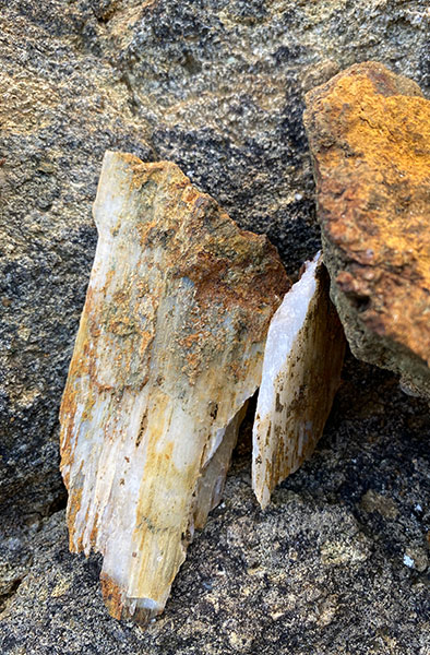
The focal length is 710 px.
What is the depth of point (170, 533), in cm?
17.3
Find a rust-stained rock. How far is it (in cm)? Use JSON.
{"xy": [158, 374], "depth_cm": 17.3}
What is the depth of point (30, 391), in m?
0.189
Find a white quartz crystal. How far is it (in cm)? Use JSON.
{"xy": [296, 380], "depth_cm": 17.5}
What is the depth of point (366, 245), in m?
0.136
